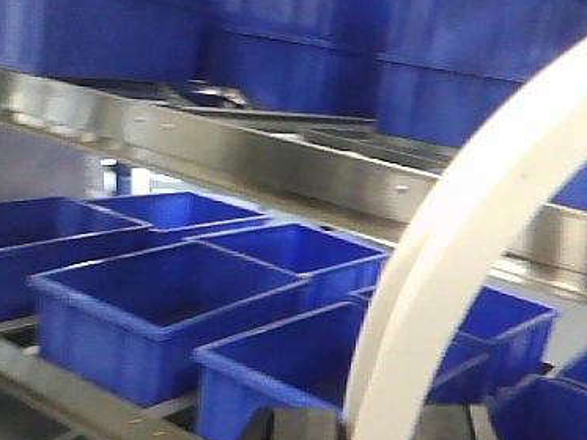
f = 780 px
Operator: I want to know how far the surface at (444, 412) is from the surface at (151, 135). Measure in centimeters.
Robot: 100 cm.
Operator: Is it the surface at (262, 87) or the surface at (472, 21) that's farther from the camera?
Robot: The surface at (262, 87).
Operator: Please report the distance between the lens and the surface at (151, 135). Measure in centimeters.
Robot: 107 cm.
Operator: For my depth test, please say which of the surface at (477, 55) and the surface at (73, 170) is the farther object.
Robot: The surface at (73, 170).
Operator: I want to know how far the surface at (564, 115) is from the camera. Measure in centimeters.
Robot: 8 cm.
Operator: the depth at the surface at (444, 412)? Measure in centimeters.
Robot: 11 cm.
